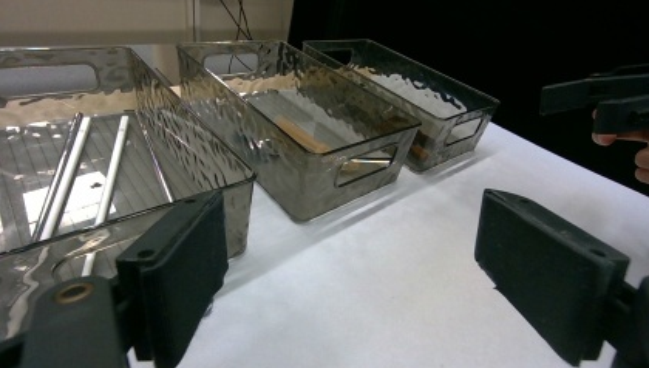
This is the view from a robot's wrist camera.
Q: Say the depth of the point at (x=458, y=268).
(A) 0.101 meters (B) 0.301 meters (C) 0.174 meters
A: (B)
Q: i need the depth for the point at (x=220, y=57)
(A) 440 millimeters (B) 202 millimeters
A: (A)
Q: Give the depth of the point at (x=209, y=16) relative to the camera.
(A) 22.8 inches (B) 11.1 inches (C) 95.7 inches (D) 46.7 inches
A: (D)
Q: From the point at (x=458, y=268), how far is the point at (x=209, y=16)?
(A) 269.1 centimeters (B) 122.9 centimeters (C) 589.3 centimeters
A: (B)
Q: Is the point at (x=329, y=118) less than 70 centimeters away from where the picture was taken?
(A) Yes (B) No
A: (A)
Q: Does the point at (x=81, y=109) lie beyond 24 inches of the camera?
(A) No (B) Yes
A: (A)
